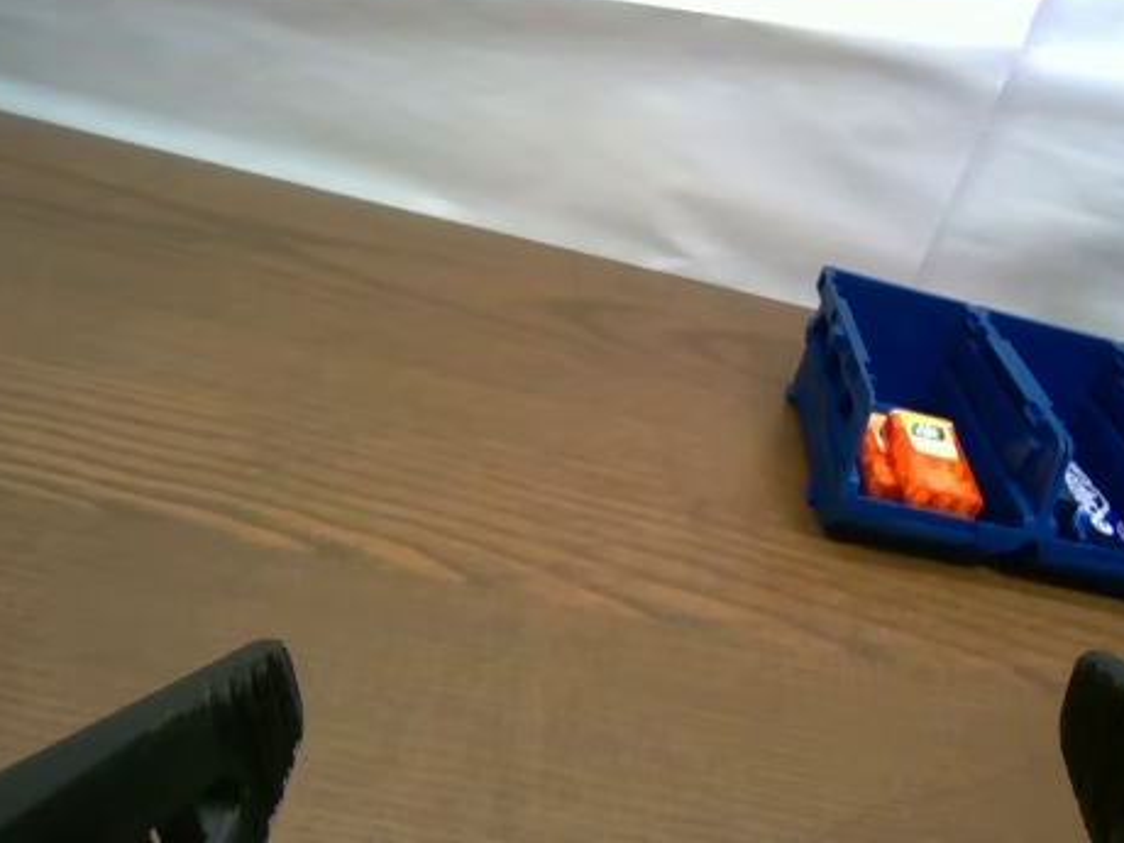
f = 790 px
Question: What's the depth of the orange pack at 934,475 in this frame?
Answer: Roughly 15.0 inches from the viewpoint.

